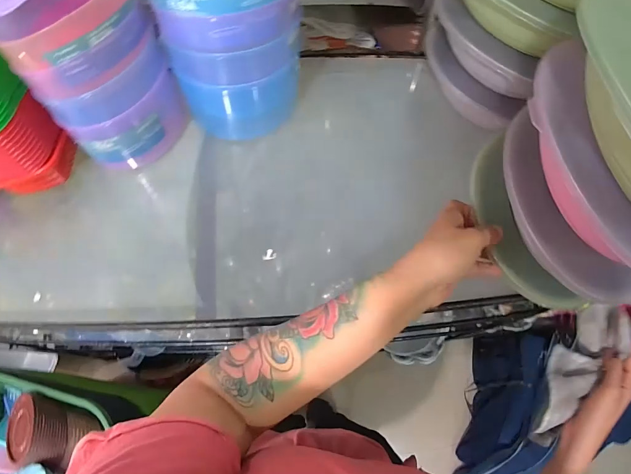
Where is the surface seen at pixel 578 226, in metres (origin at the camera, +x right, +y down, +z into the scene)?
(0.208, -0.012, 0.246)

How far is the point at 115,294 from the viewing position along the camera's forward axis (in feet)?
1.82

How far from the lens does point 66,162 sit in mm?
455

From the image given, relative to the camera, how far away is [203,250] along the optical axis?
44.5 cm

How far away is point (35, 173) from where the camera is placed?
1.349 ft

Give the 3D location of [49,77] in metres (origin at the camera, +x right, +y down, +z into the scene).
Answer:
(-0.250, -0.163, 0.282)

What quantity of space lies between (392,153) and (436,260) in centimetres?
46.3

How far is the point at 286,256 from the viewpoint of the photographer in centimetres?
69.0

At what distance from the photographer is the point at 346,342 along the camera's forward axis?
317mm

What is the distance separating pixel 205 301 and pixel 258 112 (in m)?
0.26

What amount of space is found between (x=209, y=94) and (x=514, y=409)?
4.247 feet

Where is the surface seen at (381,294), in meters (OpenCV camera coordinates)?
(0.057, 0.049, 0.324)

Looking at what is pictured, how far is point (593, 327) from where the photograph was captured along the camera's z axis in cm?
35.0

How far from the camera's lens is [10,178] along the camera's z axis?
0.41m

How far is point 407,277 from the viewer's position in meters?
0.33
